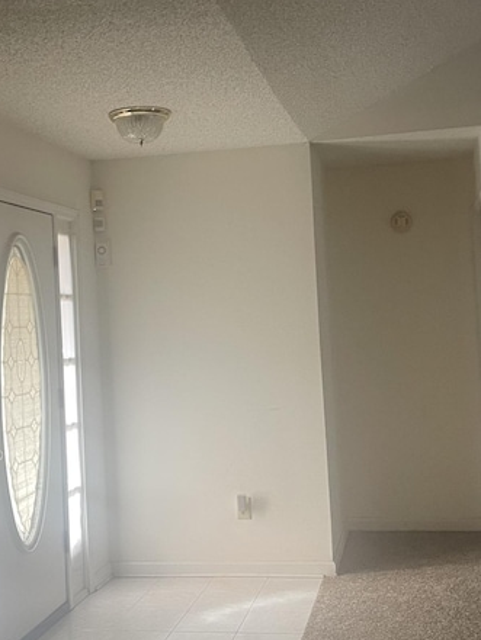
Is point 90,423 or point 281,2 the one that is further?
point 90,423

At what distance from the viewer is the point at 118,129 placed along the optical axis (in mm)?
4324

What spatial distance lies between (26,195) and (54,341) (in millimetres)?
758

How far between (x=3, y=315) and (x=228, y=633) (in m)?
1.77

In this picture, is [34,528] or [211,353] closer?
[34,528]

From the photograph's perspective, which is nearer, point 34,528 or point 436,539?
point 34,528

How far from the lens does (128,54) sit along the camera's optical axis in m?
3.34

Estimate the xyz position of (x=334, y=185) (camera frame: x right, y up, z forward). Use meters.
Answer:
(0.61, 0.88, 6.06)

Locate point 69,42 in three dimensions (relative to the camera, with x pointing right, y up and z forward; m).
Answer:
(-0.59, 0.96, 3.17)

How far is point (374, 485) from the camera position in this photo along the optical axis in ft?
19.9

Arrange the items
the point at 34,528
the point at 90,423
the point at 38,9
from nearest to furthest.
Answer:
the point at 38,9, the point at 34,528, the point at 90,423

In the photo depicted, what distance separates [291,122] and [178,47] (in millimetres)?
1494

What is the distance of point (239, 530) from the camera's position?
5288 mm

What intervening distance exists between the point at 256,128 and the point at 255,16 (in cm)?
158

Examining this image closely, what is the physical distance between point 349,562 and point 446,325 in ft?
5.26

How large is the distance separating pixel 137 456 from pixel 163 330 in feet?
2.43

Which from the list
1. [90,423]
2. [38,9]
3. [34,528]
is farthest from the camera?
[90,423]

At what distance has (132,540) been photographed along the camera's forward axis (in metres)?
5.42

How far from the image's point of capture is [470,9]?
4.28 metres

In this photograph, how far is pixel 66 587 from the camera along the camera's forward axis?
15.5 ft

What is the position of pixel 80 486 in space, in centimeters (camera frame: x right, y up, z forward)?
(-85, -89, 502)

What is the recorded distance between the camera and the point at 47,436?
4.55 metres

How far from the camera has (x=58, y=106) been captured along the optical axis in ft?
13.3
